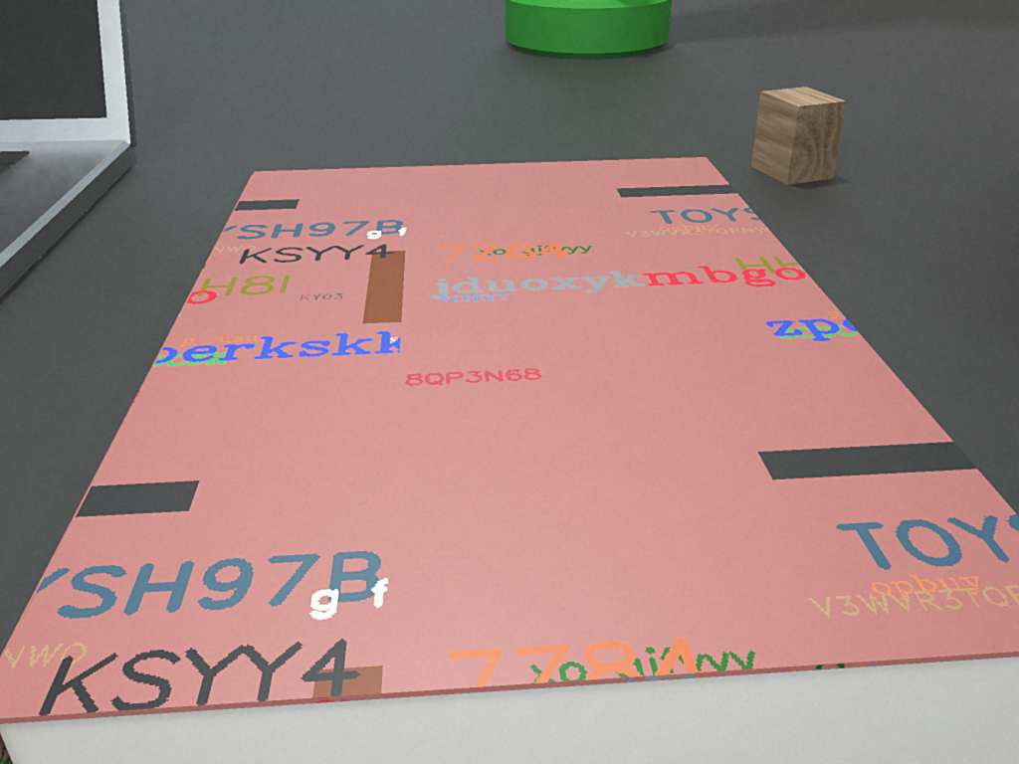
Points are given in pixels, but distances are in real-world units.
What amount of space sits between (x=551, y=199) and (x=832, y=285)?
9.6 centimetres

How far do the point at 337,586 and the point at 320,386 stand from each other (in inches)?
2.28

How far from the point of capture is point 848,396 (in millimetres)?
178

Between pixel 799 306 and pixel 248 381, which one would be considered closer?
pixel 248 381

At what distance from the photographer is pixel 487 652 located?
0.403 ft

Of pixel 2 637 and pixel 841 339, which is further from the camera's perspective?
pixel 841 339

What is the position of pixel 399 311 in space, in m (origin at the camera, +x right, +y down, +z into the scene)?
(-0.025, -0.016, 0.211)

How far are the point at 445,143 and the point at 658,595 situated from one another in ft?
1.125

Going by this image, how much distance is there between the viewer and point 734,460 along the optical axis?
6.30 inches

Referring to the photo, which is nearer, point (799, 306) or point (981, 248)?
point (799, 306)

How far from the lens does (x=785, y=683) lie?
0.125m

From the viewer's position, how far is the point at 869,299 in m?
0.288

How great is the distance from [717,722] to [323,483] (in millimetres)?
72

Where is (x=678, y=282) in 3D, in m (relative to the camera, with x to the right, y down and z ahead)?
(0.040, -0.024, 0.224)

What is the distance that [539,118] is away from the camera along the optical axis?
0.477 metres

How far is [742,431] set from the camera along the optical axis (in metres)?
0.168

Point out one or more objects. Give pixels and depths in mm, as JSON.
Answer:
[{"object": "block", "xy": [797, 134], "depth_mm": 373}]

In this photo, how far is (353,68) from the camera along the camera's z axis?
0.586 metres
